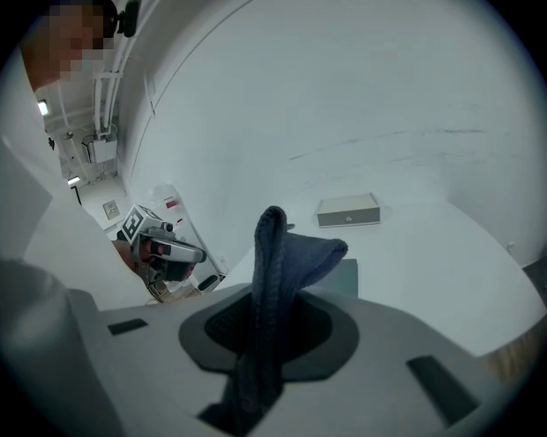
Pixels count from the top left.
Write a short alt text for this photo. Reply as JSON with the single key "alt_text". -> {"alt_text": "Fisheye view of a gripper holding dark blue fabric over a white table with a small box on it"}
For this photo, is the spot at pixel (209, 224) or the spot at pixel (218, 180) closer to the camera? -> spot at pixel (218, 180)
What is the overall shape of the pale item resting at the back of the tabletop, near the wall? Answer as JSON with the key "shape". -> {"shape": "rectangular box"}
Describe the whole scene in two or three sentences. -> A wide, fisheye view shows a gripper holding a folded piece of dark blue fabric above a white table against a pale wall. A small box sits on the table, near a flat grey-green item partly hidden behind the fabric. On the left, a person with a pixelated face is partly in view, along with another handheld device bearing a black-and-white marker.
